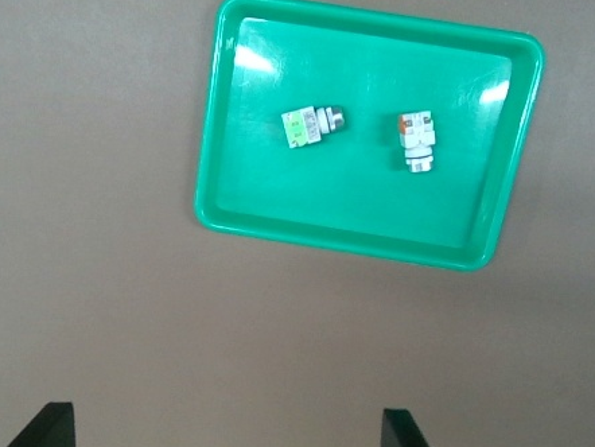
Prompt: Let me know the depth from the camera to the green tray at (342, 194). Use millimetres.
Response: 595 millimetres.

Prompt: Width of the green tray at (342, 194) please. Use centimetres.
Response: 33.8 centimetres.

